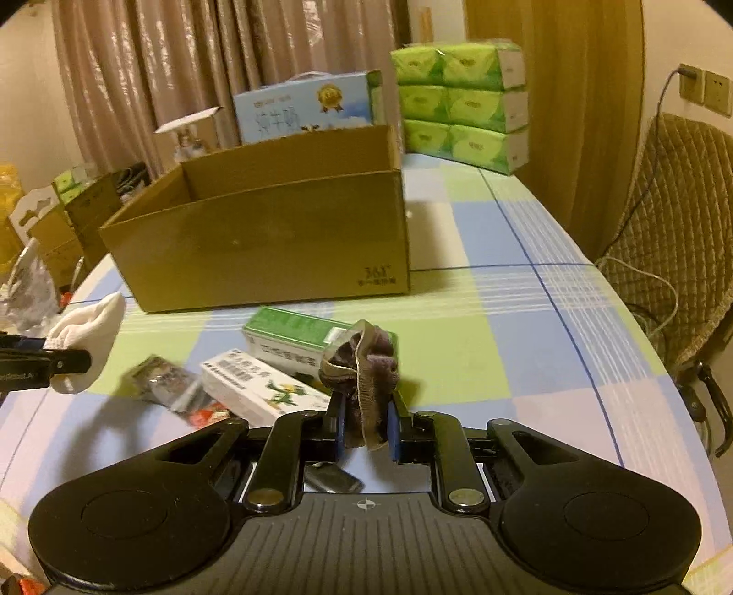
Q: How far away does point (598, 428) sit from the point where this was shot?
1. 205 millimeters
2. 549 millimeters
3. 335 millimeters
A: 1
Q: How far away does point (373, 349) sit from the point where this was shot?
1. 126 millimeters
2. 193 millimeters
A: 1
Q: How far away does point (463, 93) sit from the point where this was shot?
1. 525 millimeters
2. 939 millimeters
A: 1
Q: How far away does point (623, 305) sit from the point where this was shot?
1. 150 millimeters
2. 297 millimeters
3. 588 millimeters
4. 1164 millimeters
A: 2
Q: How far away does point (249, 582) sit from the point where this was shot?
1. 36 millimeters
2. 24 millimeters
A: 1
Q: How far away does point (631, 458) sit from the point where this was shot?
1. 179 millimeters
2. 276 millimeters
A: 1
